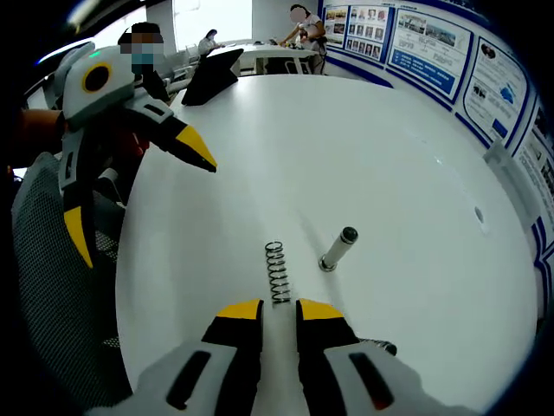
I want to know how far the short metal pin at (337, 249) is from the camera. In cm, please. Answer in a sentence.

The distance between the lens and the short metal pin at (337, 249) is 12.0 centimetres.

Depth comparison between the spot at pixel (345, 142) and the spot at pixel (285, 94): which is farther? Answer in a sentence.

Of the two, the spot at pixel (345, 142) and the spot at pixel (285, 94), the farther is the spot at pixel (285, 94).

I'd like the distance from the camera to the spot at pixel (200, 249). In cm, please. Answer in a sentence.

The photo places the spot at pixel (200, 249) at a depth of 16.5 centimetres.

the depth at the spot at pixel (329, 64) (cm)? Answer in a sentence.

The z-distance from the camera to the spot at pixel (329, 64) is 267.0 centimetres.

